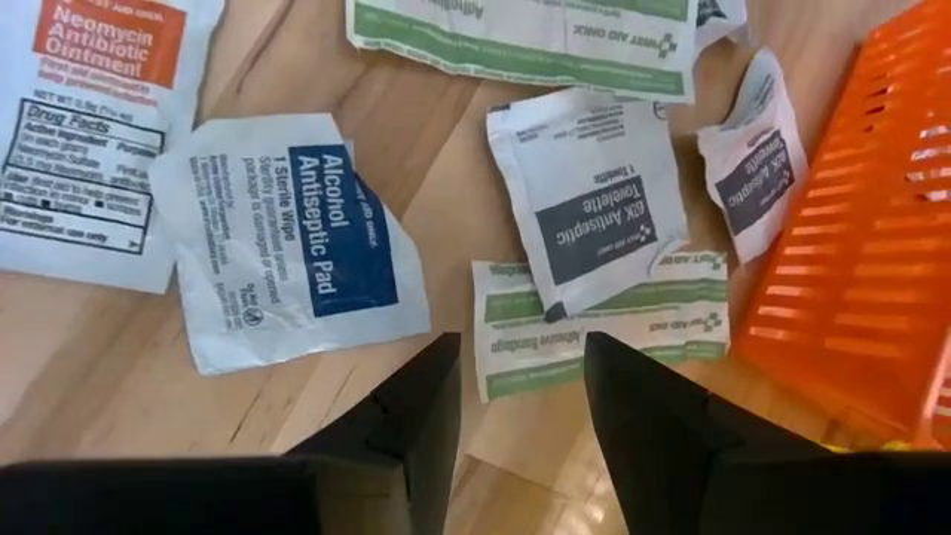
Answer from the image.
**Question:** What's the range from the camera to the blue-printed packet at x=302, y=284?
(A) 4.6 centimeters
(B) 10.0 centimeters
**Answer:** B

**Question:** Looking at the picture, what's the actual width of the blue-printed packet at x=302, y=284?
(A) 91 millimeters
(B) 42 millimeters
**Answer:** B

